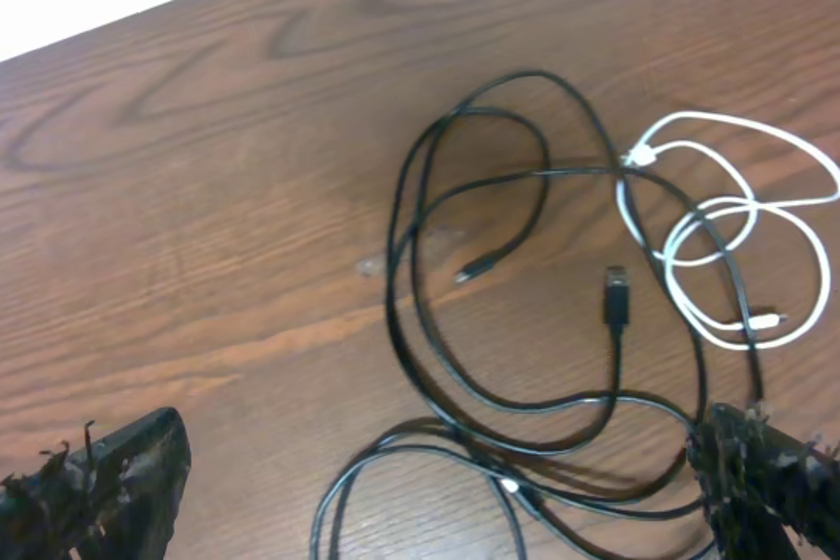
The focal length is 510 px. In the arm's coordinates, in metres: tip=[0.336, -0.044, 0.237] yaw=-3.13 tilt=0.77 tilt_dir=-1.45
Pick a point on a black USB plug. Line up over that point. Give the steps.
Black USB plug: pixel (618, 287)
Where the gripper would land: (471, 456)
Gap right in the picture ~ 0.100 m
Gap up in the picture ~ 0.108 m
Picture right, in the arm's axes = (cos(yaw), sin(yaw)) = (cos(-3.13), sin(-3.13)) = (-1.000, -0.012)
Picture up, in the arm's axes = (-sin(yaw), cos(yaw)) = (0.012, -1.000)
Move = gap right * picture right + gap up * picture up = 0.100 * (-1.000, -0.012) + 0.108 * (0.012, -1.000) = (-0.099, -0.109) m
New position = tip + move = (0.336, -0.044) + (-0.099, -0.109) = (0.237, -0.153) m
Length of the move = sqrt((-0.099)**2 + (-0.109)**2) = 0.147 m
Lined up before moving (within 0.02 m)? 0.147 >= 0.02, so no
